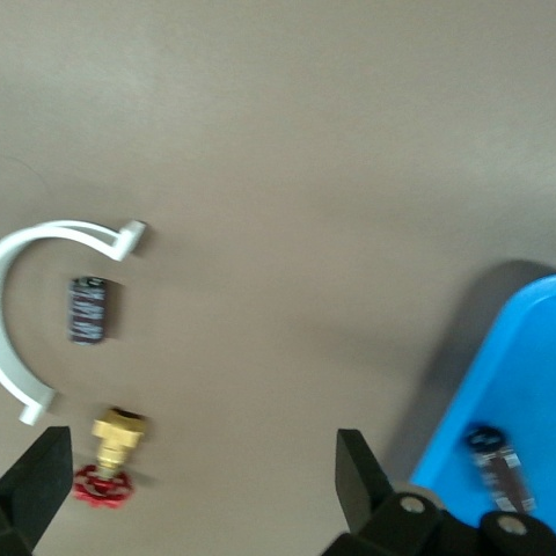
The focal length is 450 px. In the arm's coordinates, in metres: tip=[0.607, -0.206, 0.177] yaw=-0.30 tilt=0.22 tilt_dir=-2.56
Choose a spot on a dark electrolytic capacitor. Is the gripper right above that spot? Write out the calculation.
Dark electrolytic capacitor: pixel (87, 290)
Spot straight below the gripper: (252, 303)
Gap right in the picture ≈ -0.119 m
Gap up in the picture ≈ 0.016 m
Picture right, in the arm's axes = (cos(yaw), sin(yaw)) = (cos(-0.30), sin(-0.30)) = (0.955, -0.296)
Picture up, in the arm's axes = (-sin(yaw), cos(yaw)) = (0.296, 0.955)
Move = gap right × picture right + gap up × picture up = -0.119 × (0.955, -0.296) + 0.016 × (0.296, 0.955) = (-0.109, 0.051) m
Target = tip + move = (0.607, -0.206) + (-0.109, 0.051) = (0.498, -0.155) m
Length of the move = √((-0.109)² + 0.051²) = 0.120 m
Lined up (within 0.02 m)? 0.120 ≥ 0.02, so no
